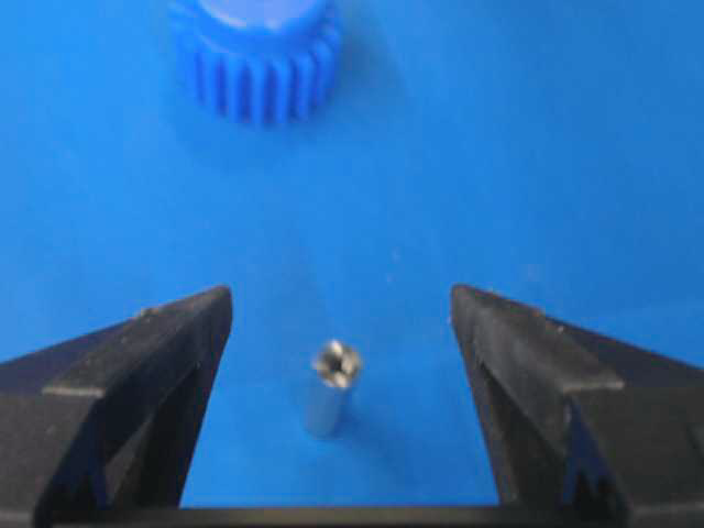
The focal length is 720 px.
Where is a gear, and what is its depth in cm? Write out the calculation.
Pixel: (265, 61)
Endpoints: (177, 63), (338, 63)
Apparent size = 338 − 177 = 161 px
Physical size ≈ 6.1 cm
Distance = focal length × physical size ÷ apparent size = 720 × 6.1 ÷ 161 = 27.3 cm
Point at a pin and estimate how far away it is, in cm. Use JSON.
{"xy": [328, 387], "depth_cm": 18.1}
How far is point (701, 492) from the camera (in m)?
0.078
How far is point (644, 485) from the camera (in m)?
0.079
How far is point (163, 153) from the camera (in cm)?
26.3
